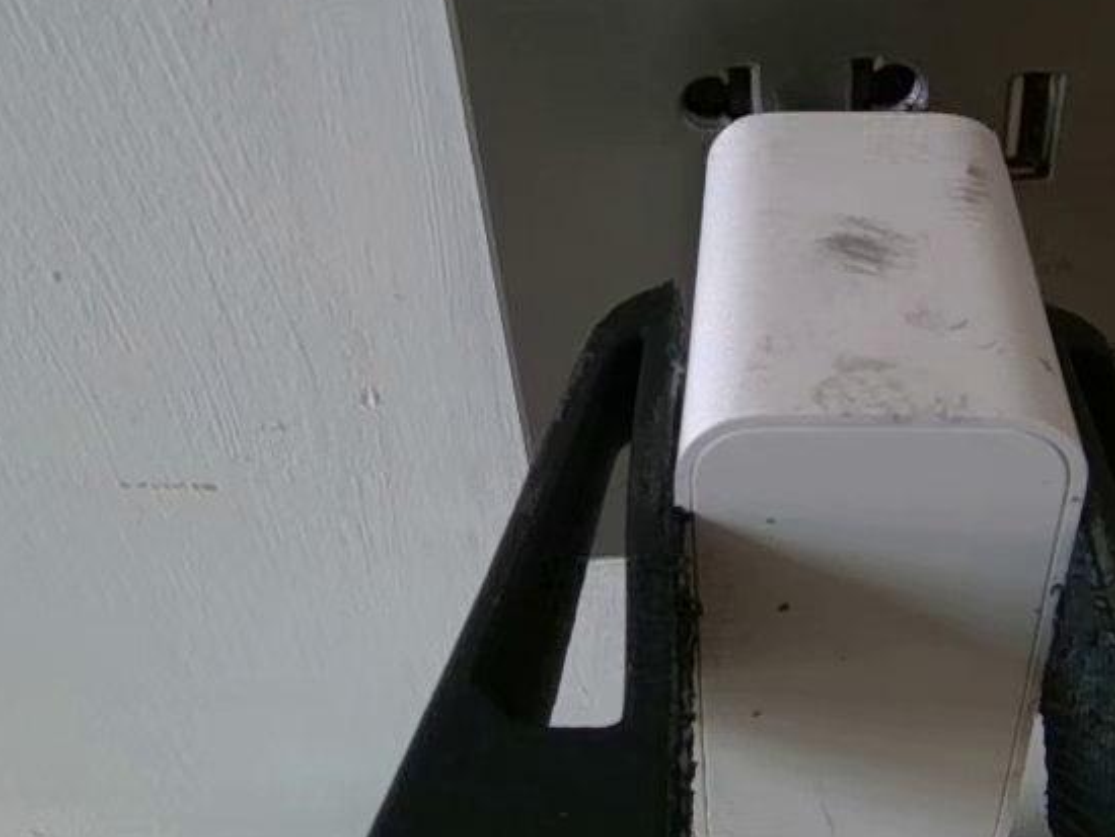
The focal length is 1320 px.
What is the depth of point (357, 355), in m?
0.16
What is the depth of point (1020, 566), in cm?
10.1
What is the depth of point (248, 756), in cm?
21.1
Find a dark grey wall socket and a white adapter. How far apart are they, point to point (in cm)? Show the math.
Dark grey wall socket: pixel (570, 53), depth ≈ 13.1 cm
White adapter: pixel (876, 457), depth ≈ 9.5 cm
Offset in the image plane ≈ 4.7 cm
Depth offset = 13.1 - 9.5 = 3.6 cm
Total distance = √(offset in the image plane² + depth offset²) = √(4.7² + 3.6²) = 5.9 cm
